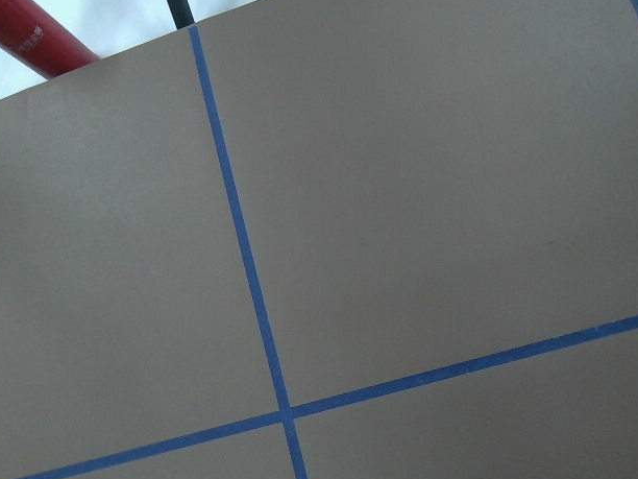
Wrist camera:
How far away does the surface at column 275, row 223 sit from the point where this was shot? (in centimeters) About 45.8cm.
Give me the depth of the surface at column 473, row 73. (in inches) About 17.6in.
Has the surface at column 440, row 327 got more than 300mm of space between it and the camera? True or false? True.
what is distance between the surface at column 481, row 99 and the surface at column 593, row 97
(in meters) About 0.095m.
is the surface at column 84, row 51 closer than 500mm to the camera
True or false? False.
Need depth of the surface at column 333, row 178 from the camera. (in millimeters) About 455mm.
